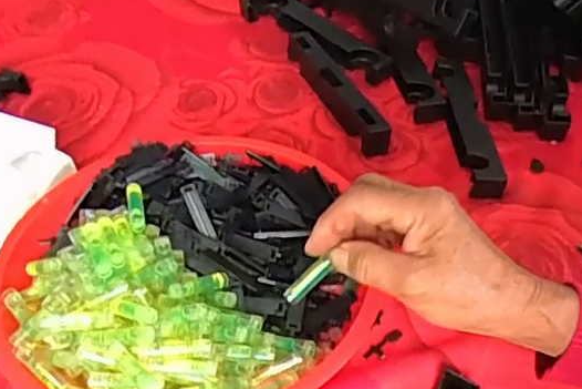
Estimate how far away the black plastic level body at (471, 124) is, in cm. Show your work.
Endpoints: (443, 57), (493, 199)
Actual size ≈ 14.5 cm
Size in the image = √((493 − 443)² + (199 − 57)²) = 151 px
Focal length ≈ 640 px
Distance = focal length × actual size ÷ size in the image = 640 × 14.5 ÷ 151 = 61.5 cm
